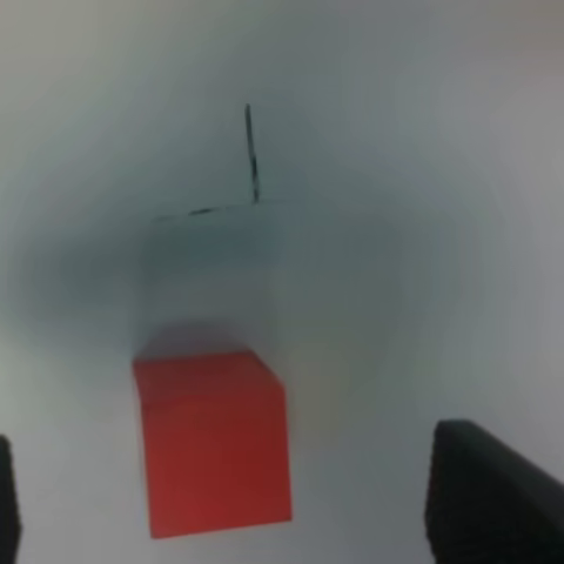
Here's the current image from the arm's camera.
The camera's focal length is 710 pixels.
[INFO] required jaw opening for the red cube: 4 cm
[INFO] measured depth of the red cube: 19 cm
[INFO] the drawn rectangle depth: 23 cm
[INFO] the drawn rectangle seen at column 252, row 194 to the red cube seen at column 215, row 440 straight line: 8 cm
